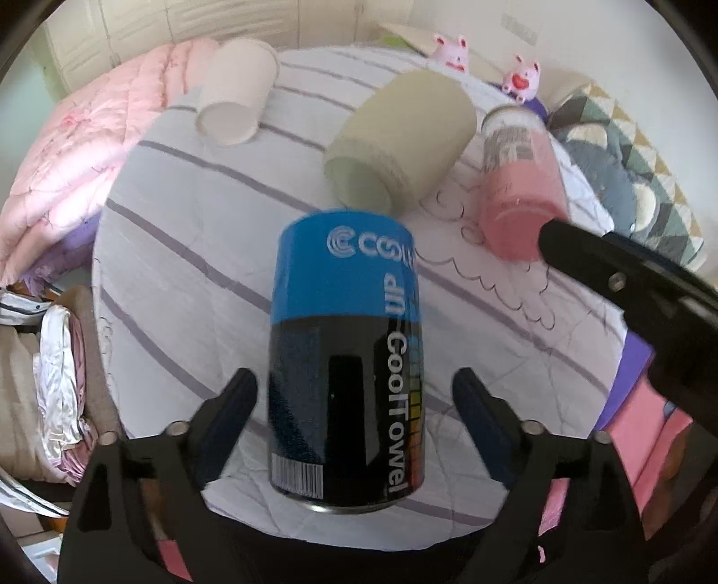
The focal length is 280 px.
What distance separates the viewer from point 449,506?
0.118 meters

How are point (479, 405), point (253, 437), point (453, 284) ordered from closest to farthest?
point (479, 405), point (253, 437), point (453, 284)

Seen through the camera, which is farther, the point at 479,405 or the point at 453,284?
the point at 453,284

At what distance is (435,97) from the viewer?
140 millimetres

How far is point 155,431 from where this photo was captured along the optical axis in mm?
113

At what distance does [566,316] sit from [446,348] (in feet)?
0.381

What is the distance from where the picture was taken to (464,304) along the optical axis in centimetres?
16.2

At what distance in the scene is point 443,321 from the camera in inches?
6.17

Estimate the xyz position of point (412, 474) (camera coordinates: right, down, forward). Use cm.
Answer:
(2.1, 6.3, 8.1)

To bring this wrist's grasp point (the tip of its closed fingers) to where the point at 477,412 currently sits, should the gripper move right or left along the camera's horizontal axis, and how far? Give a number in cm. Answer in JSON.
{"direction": "right", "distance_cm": 4.5}

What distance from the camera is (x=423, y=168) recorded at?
14.0 centimetres

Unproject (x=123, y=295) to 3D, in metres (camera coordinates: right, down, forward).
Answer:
(-0.153, 0.000, 0.136)

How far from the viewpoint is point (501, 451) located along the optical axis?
0.067 meters

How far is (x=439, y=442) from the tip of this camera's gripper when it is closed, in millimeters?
66

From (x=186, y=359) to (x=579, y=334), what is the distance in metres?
0.276

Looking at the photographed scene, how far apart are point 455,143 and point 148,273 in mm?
219

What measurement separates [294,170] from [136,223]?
12.9 cm

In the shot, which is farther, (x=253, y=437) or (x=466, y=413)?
(x=253, y=437)

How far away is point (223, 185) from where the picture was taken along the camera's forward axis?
6.81 inches

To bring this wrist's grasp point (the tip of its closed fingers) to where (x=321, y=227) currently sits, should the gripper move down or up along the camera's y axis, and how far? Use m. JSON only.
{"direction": "up", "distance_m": 0.060}

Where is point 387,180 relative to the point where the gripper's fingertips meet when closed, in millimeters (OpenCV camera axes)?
(18, -95, 5)

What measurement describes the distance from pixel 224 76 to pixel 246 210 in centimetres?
12.2

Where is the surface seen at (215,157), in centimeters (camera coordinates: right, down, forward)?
(-11.1, -11.2, 18.3)

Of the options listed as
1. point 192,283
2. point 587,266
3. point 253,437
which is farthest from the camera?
point 192,283

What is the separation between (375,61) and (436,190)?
0.248 m

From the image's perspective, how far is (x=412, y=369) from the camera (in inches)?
3.69

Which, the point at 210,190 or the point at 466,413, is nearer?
the point at 466,413
